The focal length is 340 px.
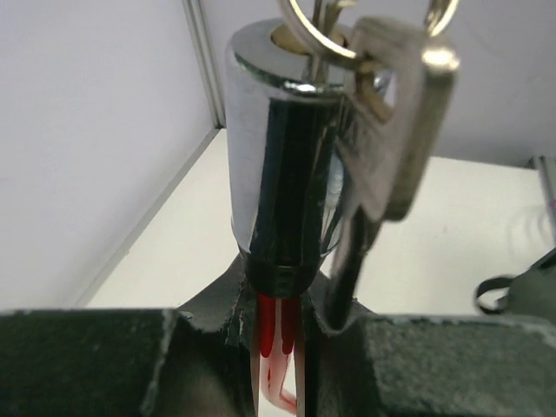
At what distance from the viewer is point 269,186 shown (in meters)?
0.073

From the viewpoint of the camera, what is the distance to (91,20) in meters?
0.496

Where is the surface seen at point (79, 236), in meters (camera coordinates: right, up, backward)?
(-0.322, -0.040, -0.547)

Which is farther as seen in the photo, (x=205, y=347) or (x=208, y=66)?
(x=208, y=66)

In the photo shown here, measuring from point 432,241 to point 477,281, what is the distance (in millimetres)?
91

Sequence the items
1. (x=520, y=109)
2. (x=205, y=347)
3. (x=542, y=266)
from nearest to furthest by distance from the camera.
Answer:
(x=205, y=347)
(x=542, y=266)
(x=520, y=109)

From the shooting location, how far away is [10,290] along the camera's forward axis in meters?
0.456

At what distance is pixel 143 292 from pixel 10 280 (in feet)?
0.586

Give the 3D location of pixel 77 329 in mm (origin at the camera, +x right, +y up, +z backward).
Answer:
(-20, -12, -34)

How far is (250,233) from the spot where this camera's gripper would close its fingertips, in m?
0.067

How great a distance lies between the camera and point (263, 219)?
0.259ft

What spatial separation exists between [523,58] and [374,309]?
1.644ft

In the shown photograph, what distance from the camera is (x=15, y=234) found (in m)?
0.448

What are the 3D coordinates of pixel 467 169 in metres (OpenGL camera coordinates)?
(0.385, 0.086, -0.687)

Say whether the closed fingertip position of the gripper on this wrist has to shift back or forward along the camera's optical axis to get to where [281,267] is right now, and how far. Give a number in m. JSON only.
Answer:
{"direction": "back", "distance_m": 0.063}

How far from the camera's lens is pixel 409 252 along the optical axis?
566 millimetres

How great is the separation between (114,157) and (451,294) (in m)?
0.592

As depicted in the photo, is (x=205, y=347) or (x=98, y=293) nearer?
(x=205, y=347)

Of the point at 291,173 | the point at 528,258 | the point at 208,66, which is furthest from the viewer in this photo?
the point at 208,66

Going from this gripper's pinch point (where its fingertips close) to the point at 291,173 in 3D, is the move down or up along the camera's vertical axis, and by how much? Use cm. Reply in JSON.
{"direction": "up", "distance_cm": 2.6}

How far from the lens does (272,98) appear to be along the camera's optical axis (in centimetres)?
6.1

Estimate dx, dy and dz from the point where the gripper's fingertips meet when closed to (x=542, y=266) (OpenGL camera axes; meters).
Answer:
(0.271, -0.038, -0.196)

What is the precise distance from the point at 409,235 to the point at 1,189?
0.603m

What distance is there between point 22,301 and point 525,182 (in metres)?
0.873

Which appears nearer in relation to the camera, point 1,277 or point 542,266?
point 542,266

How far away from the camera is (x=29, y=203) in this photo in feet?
1.507

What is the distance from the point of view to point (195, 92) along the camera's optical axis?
0.777 m
